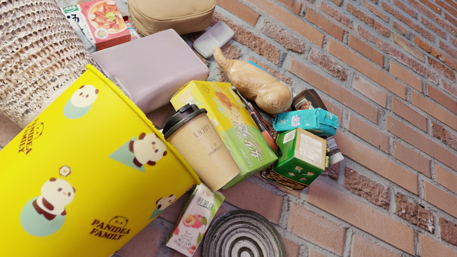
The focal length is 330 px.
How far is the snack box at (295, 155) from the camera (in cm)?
73.8
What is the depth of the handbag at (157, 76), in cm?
67.0
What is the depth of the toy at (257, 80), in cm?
78.7
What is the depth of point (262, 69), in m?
0.863
